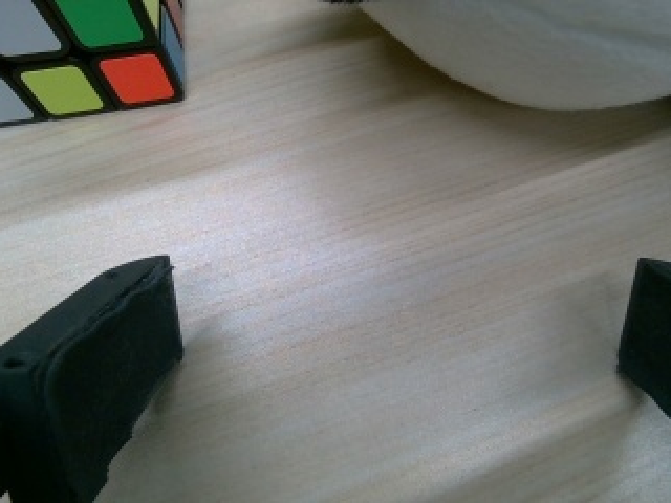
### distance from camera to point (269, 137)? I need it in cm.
12.3 centimetres

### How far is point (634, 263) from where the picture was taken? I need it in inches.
4.1 inches

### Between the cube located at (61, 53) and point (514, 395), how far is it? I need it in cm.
12.8 centimetres

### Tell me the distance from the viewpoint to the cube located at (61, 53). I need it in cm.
11.0 centimetres

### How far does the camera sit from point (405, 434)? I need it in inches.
3.5 inches

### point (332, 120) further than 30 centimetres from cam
no

